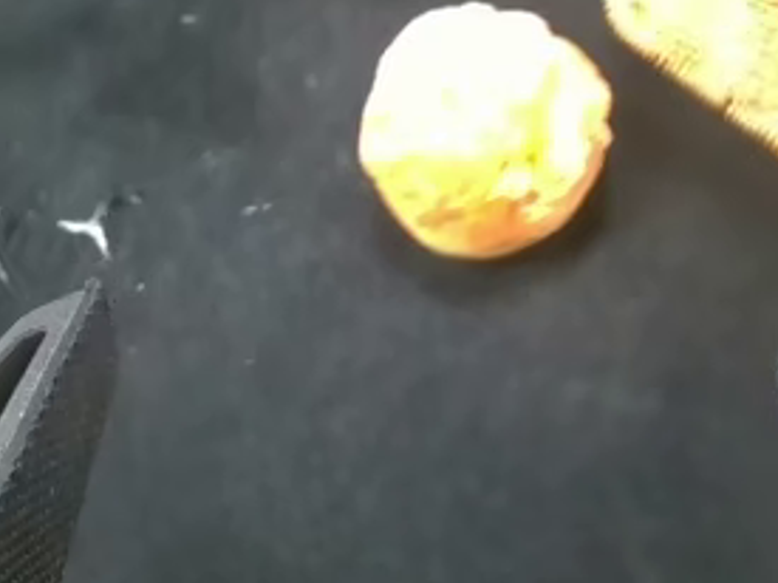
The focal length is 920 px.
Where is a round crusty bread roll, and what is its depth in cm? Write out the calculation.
Pixel: (488, 106)
Edges: (394, 41), (570, 217)
Size in the image = √((570 − 394)² + (217 − 41)²) = 249 px
Actual size ≈ 7.7 cm
Depth = focal length × actual size / size in the image = 920 × 7.7 / 249 = 28.4 cm
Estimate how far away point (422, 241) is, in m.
0.308
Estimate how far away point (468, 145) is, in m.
0.273
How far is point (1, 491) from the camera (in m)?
0.091
